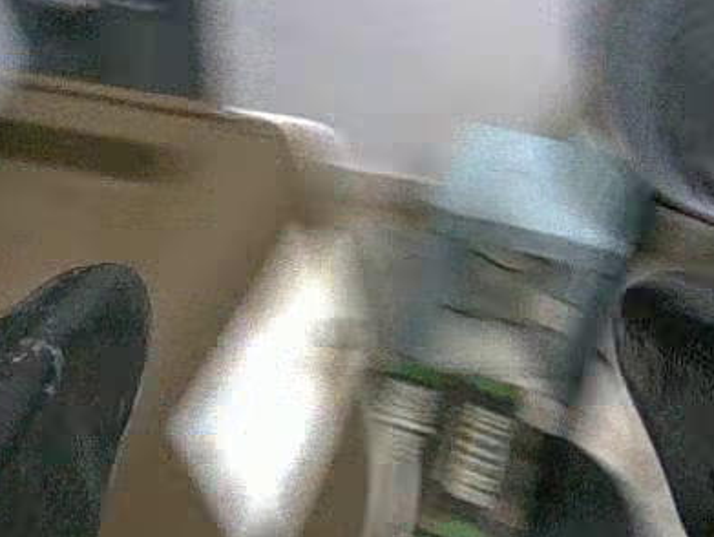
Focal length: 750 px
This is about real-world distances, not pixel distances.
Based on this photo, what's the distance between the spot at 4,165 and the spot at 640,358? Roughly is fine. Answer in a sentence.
The distance separating the spot at 4,165 and the spot at 640,358 is roughly 0.22 m.
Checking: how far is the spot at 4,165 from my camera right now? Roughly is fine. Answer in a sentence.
Seen from the camera, the spot at 4,165 lies at a depth of 0.24 m.
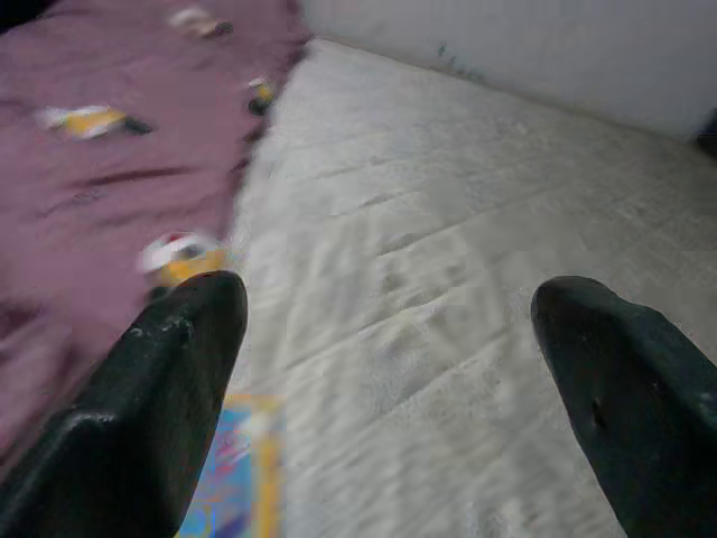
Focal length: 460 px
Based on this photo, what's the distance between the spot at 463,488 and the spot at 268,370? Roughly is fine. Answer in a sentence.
The distance separating the spot at 463,488 and the spot at 268,370 is roughly 0.21 m.
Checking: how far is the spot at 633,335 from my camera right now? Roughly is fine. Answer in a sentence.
Seen from the camera, the spot at 633,335 lies at a depth of 0.07 m.
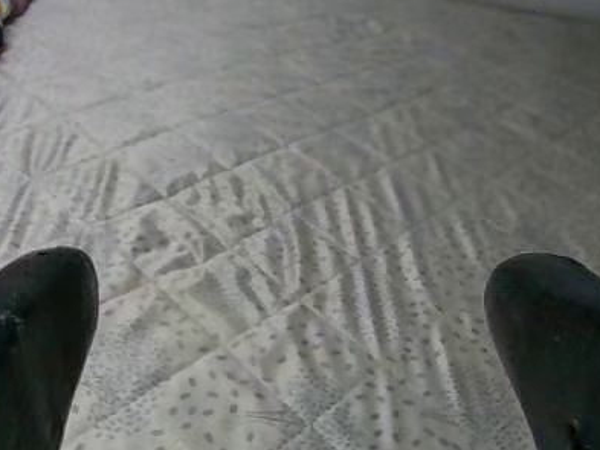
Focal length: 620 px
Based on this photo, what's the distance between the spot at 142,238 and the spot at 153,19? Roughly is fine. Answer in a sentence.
The distance separating the spot at 142,238 and the spot at 153,19 is roughly 0.51 m.
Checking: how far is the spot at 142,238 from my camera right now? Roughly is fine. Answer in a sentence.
Seen from the camera, the spot at 142,238 lies at a depth of 0.58 m.
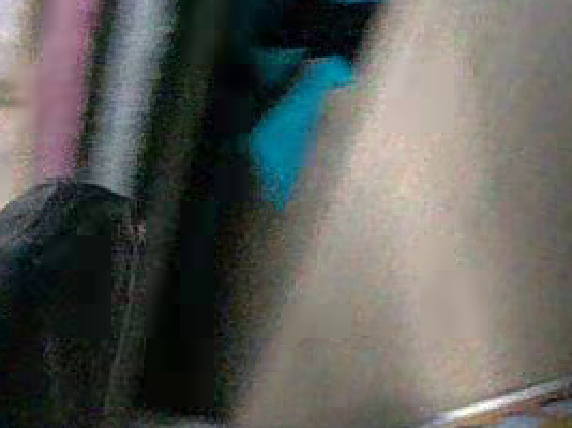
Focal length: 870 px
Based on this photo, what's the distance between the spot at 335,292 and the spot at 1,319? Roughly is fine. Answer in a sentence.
The distance separating the spot at 335,292 and the spot at 1,319 is roughly 0.54 m.
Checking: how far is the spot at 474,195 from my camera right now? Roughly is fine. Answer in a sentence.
Seen from the camera, the spot at 474,195 lies at a depth of 0.57 m.
